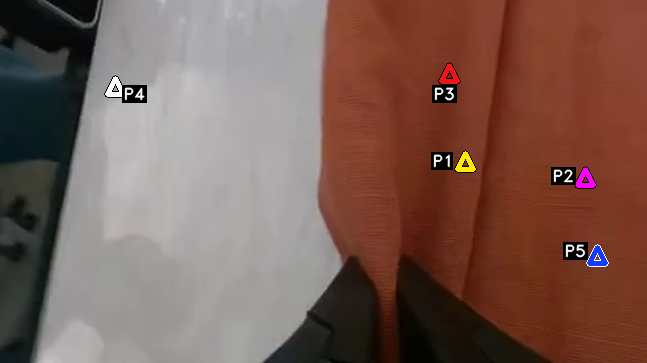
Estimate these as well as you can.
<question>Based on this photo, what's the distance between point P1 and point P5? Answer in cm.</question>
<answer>3.6</answer>
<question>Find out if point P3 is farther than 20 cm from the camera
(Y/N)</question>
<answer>N</answer>
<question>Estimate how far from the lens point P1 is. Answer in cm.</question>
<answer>11.7</answer>
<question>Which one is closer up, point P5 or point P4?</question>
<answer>point P5</answer>
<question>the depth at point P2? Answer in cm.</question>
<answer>10.6</answer>
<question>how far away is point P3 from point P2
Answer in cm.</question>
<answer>4.3</answer>
